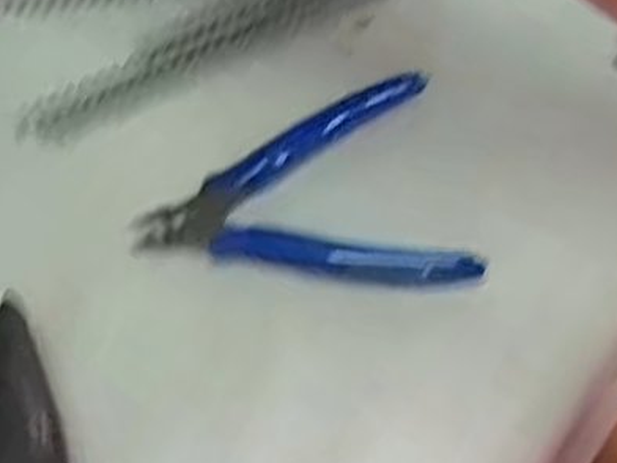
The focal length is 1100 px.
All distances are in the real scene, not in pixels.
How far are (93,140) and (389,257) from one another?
12.7cm

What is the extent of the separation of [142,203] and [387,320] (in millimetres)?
102

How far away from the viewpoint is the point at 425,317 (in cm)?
38.6

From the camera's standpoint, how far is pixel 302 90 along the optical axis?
0.431 metres

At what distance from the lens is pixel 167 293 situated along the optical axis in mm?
391

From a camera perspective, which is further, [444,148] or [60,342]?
[444,148]

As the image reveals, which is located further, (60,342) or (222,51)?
(222,51)

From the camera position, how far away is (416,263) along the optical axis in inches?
15.16

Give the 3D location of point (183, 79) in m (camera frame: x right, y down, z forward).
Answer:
(-0.050, -0.060, 0.433)

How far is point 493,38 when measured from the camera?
429 millimetres

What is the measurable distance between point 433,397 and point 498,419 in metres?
0.022

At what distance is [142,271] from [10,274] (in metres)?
0.049

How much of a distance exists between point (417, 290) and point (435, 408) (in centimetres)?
4.1

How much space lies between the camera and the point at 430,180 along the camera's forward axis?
16.17 inches

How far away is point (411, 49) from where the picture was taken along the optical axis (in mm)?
431

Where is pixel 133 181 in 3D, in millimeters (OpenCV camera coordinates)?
(-67, -19, 415)

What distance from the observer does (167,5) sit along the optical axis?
0.453 metres

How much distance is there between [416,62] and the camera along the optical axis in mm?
430

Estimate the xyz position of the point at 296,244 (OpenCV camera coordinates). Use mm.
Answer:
(-4, 5, 397)

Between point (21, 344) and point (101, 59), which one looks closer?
point (21, 344)
